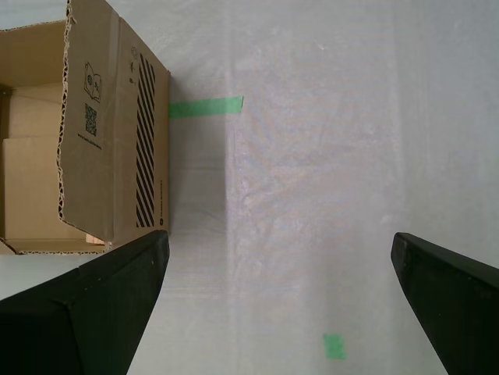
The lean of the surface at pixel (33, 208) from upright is 89°.
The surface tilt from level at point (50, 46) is 89°.
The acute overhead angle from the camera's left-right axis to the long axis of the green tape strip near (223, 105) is 2°.
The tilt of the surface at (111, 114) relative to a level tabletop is 82°.
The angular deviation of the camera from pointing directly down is 10°.
